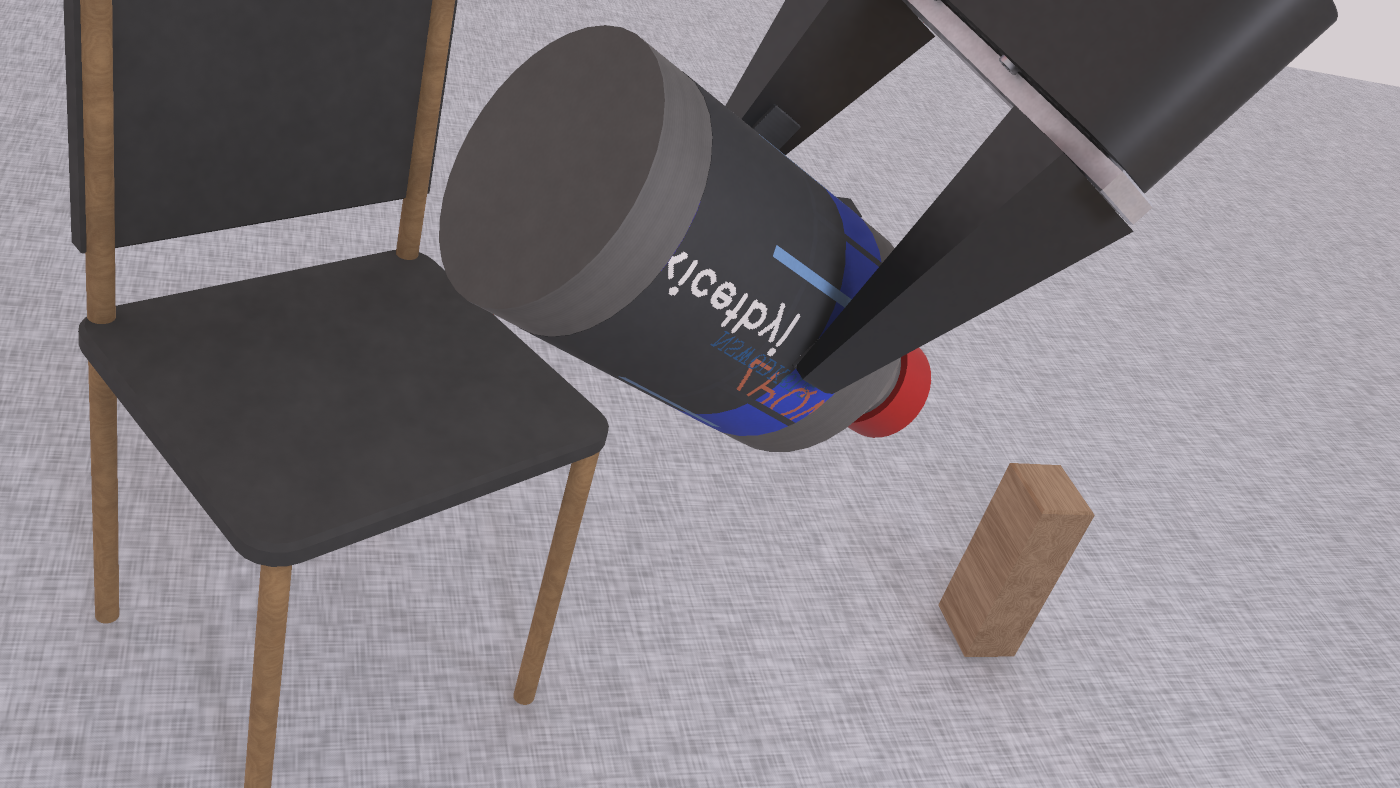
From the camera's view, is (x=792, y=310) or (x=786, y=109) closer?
(x=792, y=310)

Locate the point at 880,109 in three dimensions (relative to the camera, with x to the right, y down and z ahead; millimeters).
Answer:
(534, -842, 3771)

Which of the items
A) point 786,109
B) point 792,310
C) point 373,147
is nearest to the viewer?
point 792,310

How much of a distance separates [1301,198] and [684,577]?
9.951 feet

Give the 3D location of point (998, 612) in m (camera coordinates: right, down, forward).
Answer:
(0.445, 0.326, 1.901)

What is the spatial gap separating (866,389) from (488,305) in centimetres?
9.6

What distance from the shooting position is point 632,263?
24.9 cm

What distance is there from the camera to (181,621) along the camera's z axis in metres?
1.640

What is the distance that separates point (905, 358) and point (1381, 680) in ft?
7.192

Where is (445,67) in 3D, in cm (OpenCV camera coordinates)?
(-29.4, -37.7, 147.1)

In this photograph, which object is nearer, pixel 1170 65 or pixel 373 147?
pixel 1170 65

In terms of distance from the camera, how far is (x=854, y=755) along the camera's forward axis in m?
1.743

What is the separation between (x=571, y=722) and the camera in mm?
1667

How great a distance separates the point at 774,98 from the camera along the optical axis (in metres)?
0.320

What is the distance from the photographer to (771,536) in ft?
6.797

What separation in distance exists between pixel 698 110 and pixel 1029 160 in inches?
2.62

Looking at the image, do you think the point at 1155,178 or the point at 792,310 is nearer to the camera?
the point at 1155,178

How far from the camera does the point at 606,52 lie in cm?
26.5

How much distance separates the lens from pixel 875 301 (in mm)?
273

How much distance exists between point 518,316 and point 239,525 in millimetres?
997

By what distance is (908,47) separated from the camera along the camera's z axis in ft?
1.069

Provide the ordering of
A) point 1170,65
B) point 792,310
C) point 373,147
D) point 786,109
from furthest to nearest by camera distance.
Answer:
1. point 373,147
2. point 786,109
3. point 792,310
4. point 1170,65

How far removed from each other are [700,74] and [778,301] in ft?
11.398
